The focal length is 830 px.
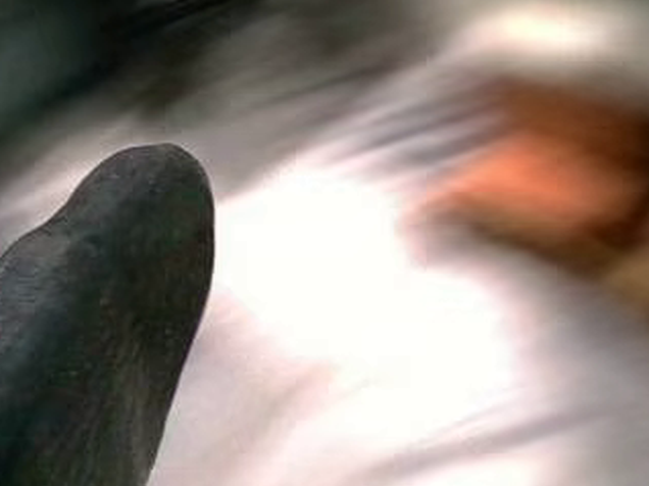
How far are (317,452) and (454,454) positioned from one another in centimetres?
16.0

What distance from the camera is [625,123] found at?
852 mm

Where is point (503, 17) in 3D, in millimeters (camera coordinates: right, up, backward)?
(197, 250, -877)

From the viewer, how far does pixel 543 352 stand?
88.6 cm

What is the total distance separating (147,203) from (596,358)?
83.8cm

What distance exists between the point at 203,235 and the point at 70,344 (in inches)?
1.23

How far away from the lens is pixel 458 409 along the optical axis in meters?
0.893

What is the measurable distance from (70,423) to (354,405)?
0.906m

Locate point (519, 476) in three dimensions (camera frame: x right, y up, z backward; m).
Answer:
(0.195, -0.232, -0.830)

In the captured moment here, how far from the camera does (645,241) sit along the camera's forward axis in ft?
2.956

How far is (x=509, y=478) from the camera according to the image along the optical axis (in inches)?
32.80

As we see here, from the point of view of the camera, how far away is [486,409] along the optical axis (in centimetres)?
87.8

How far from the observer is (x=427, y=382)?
0.929 meters

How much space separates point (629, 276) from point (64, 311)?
0.889 m

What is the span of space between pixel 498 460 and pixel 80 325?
82.8 centimetres

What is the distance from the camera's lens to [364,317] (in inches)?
40.54

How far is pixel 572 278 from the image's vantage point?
91.4 centimetres

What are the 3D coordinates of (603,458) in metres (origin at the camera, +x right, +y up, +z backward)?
(0.275, -0.212, -0.807)
